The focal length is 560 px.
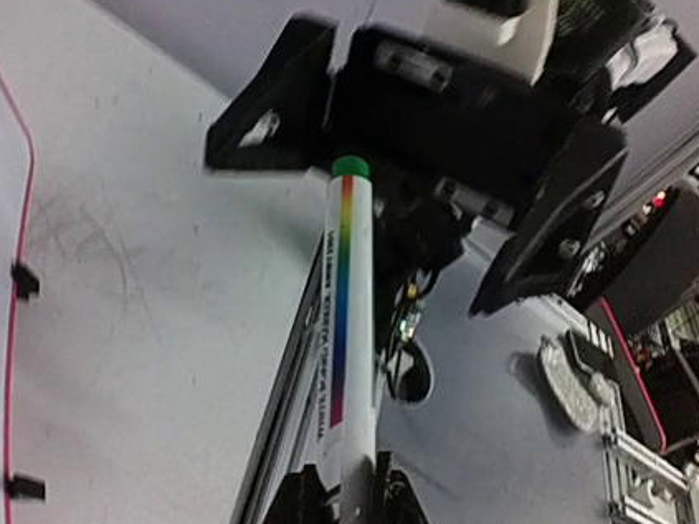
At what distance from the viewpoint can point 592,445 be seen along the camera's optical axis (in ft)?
2.45

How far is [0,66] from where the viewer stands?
0.48 metres

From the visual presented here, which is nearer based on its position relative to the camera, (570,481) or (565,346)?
(570,481)

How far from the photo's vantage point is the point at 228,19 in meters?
0.65

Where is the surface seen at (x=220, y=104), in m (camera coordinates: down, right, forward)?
(-0.194, -0.162, 0.671)

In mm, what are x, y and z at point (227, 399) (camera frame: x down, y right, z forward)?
(116, -102, 459)

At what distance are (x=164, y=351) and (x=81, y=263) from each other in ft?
0.33

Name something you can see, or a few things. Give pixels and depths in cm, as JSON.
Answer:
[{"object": "barrel", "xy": [341, 331], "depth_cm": 10.1}]

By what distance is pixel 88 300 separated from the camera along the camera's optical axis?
426 mm

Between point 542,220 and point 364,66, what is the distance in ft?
0.36

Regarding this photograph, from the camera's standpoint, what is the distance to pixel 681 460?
2320 mm

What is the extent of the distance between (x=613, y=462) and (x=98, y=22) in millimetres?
947

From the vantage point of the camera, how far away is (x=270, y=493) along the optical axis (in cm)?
42.1

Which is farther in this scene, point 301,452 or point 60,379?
point 301,452

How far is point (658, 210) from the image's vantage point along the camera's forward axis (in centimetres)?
110.3

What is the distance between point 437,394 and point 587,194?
48.0 cm

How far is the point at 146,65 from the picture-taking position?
0.63 m

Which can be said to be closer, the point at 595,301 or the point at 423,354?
the point at 423,354
